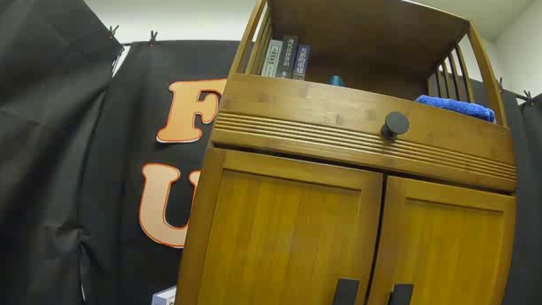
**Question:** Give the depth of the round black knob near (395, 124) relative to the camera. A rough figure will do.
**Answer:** approximately 0.41m

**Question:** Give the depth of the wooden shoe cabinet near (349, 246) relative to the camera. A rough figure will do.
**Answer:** approximately 0.38m

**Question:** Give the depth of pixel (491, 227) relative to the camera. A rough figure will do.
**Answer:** approximately 0.37m

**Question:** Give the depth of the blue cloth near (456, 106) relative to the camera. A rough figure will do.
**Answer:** approximately 0.48m

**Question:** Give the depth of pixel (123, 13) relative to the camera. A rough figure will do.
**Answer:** approximately 1.78m

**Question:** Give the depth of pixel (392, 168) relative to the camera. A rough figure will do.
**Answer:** approximately 0.41m

